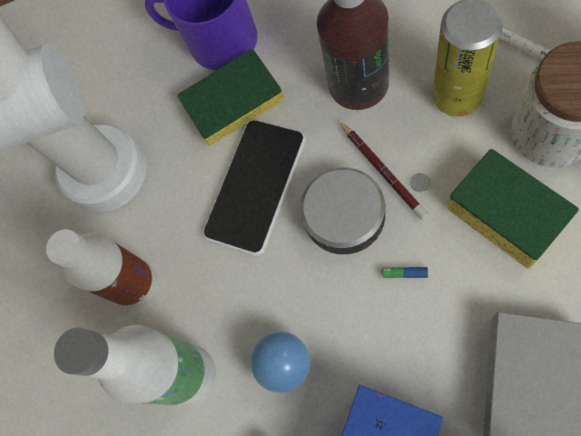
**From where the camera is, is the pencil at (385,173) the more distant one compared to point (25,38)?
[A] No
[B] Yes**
A

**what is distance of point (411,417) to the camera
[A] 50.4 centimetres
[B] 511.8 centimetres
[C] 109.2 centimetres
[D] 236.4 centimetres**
A

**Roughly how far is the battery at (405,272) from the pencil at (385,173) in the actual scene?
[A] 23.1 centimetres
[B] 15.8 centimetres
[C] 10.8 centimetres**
C

